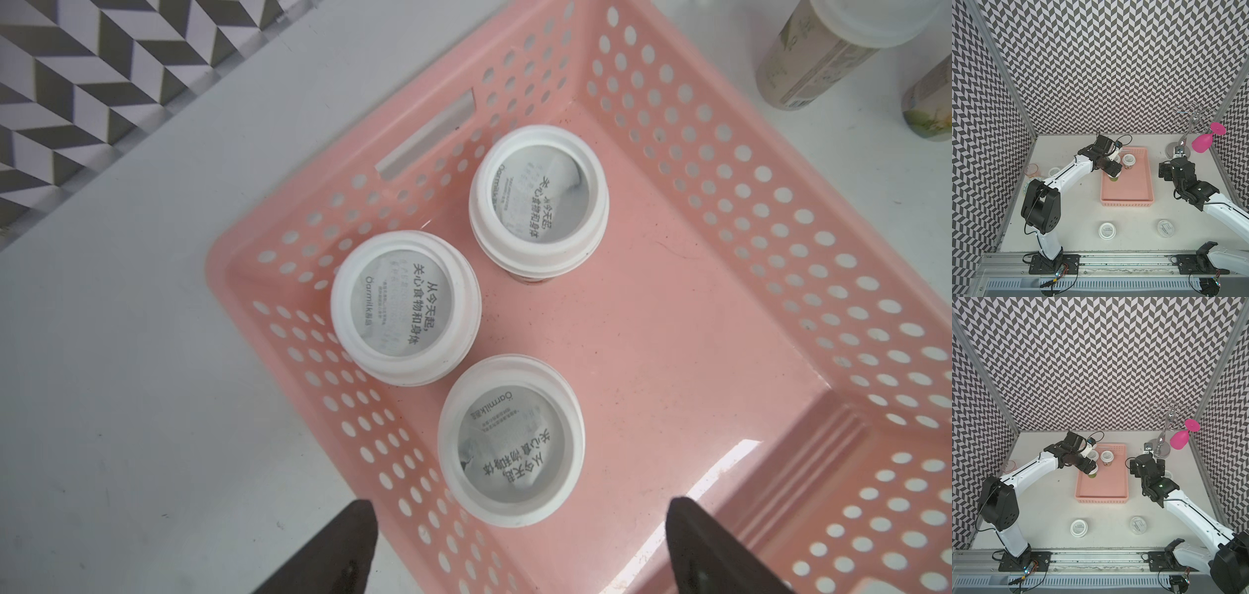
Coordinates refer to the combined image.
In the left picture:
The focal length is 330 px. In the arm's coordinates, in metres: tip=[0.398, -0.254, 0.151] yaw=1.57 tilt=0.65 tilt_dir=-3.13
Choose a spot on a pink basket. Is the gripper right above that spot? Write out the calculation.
Pink basket: pixel (746, 206)
Where the gripper would land: (503, 455)
Error right in the image ≈ 0.150 m
Error up in the image ≈ 0.131 m
Image right, in the arm's axes = (cos(yaw), sin(yaw)) = (cos(1.57), sin(1.57)) = (0.001, 1.000)
Image up, in the arm's axes = (-sin(yaw), cos(yaw)) = (-1.000, 0.001)
Move = error right × image right + error up × image up = 0.150 × (0.001, 1.000) + 0.131 × (-1.000, 0.001) = (-0.131, 0.150) m
Goal = tip + move = (0.398, -0.254) + (-0.131, 0.150) = (0.267, -0.104) m
Length of the move = √((-0.131)² + 0.150²) = 0.199 m
Lined up (within 0.02 m)? 0.199 ≥ 0.02, so no
